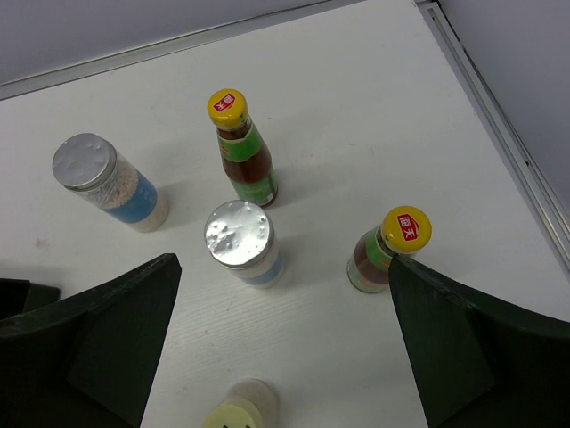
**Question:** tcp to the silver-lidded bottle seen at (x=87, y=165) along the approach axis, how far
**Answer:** 16.2 centimetres

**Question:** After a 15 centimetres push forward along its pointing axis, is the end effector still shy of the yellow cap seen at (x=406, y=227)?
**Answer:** no

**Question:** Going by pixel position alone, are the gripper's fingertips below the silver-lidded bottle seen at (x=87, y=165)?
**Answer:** yes

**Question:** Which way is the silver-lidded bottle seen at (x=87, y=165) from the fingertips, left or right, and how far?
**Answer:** left: 18.1 centimetres

